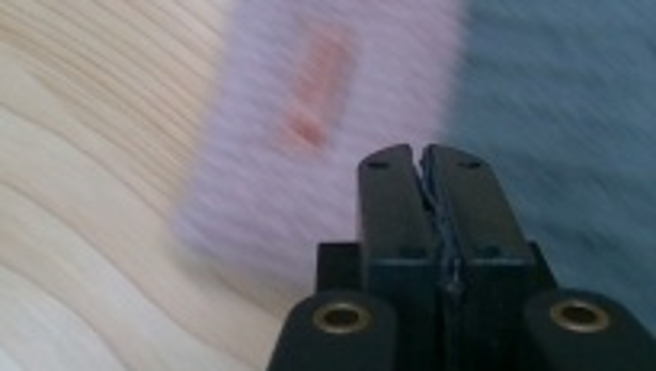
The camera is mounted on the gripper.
What is the depth value of the surface at (494, 14) in centimeters? about 16.7 centimeters
whether the surface at (296, 340) is farther from the viewer than the surface at (318, 196) nope
How far does the surface at (488, 359) lie from the point of view of this shot in centimeters? about 7.6 centimeters
Not the pixel distance, the real one: how far is the surface at (155, 1) from the surface at (296, 340) in centimeters? about 13.4 centimeters
What's the distance to the surface at (120, 257) from the camera position in centimeters? about 16.2 centimeters
Let me know whether the surface at (155, 1) is farther from the camera than 25 centimeters. nope
What distance separates the surface at (369, 113) from the camera in centimeters? about 16.5 centimeters
